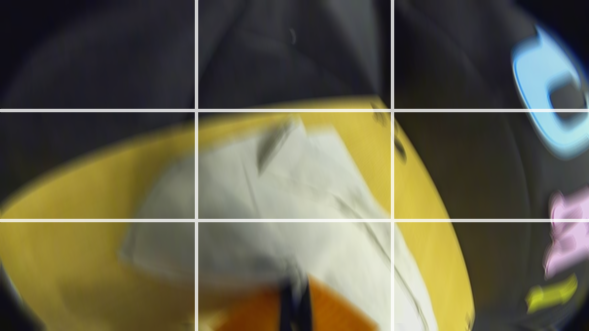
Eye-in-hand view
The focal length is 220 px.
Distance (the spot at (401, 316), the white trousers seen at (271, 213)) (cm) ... 20.6
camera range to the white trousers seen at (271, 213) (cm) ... 14.2
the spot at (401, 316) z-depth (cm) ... 15.9
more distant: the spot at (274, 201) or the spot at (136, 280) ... spot at (274, 201)
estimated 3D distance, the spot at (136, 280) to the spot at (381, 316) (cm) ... 20.8
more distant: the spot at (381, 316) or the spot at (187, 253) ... spot at (381, 316)
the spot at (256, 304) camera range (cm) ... 8.2
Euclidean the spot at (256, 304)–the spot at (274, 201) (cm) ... 8.3
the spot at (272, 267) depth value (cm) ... 11.2
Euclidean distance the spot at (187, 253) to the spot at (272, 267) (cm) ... 5.1
